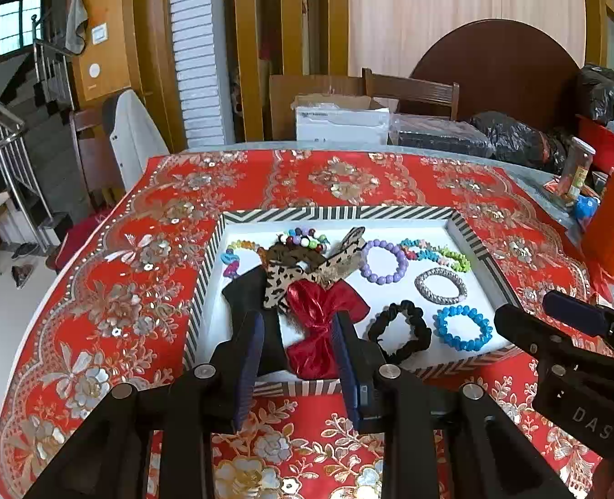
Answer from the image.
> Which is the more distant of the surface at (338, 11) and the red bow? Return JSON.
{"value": "surface at (338, 11)"}
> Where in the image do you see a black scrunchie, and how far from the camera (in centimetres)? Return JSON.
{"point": [423, 332], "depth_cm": 24.5}
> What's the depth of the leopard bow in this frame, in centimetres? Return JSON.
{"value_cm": 24.8}
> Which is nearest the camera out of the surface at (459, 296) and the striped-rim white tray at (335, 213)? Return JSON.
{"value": "surface at (459, 296)"}
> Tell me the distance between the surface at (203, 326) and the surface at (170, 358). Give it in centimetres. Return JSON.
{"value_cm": 4.8}
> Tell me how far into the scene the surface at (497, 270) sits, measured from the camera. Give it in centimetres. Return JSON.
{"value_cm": 27.5}
